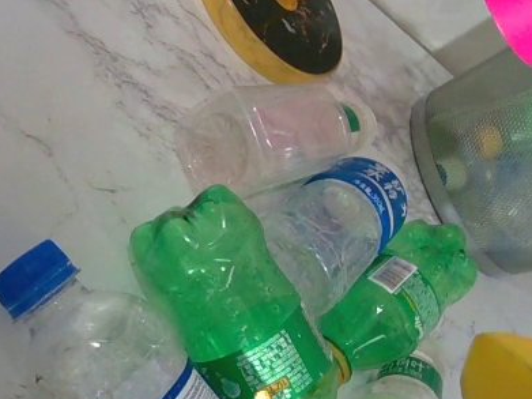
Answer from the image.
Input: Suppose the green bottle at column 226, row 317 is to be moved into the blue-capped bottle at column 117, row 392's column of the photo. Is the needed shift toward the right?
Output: no
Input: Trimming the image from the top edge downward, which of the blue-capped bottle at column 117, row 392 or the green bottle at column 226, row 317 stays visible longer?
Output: the blue-capped bottle
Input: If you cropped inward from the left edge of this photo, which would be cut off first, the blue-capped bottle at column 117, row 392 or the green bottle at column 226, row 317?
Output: the blue-capped bottle
